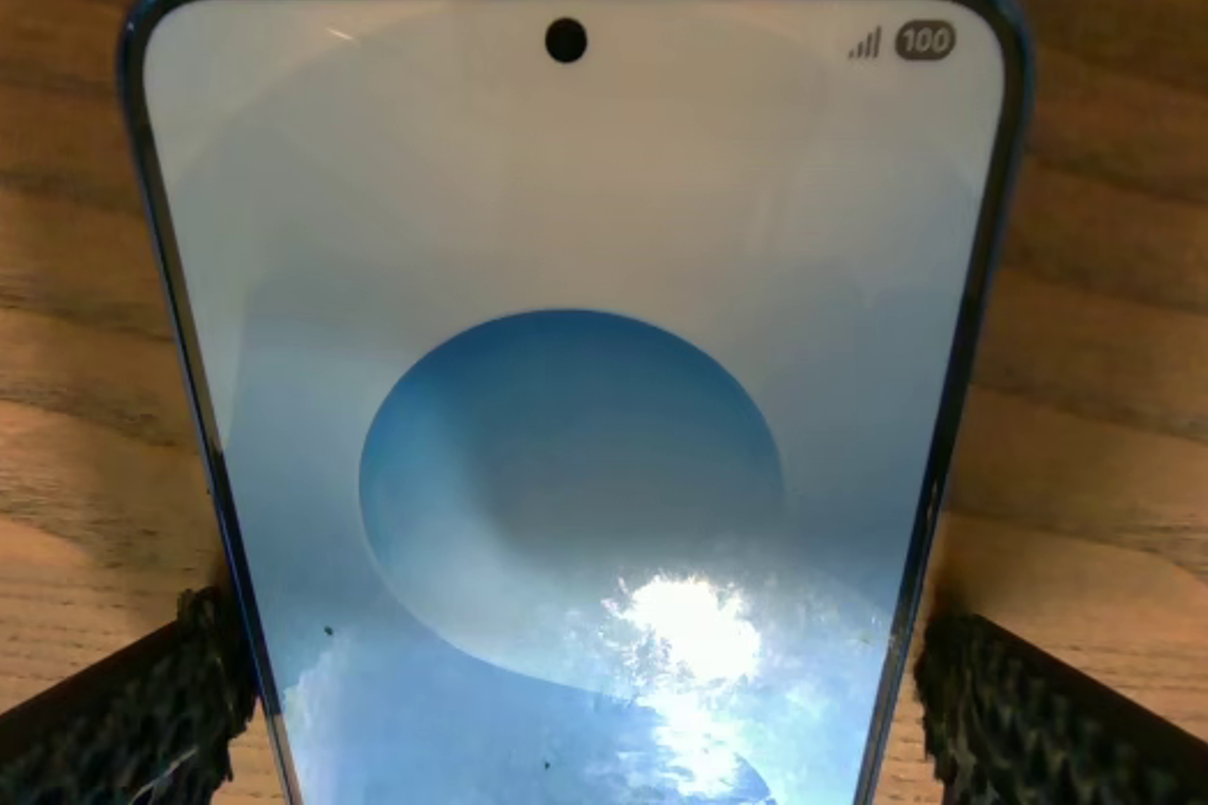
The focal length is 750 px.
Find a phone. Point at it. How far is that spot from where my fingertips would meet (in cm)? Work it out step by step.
Where the fingertips would meet: pixel (581, 656), depth ≈ 9.5 cm
Phone: pixel (574, 215), depth ≈ 6.5 cm
Ahead = object depth - fingertip depth = 6.5 - 9.5 = -3.0 cm
Right of the fingertips ≈ 0.0 cm
Down from the fingertips ≈ -4.9 cm
Distance = √(ahead² + right² + down²) = √((-3.0)² + 0.0² + (-4.9)²) = 5.7 cm
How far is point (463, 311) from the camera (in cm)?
6.9
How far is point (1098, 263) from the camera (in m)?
0.08
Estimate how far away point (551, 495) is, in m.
0.08
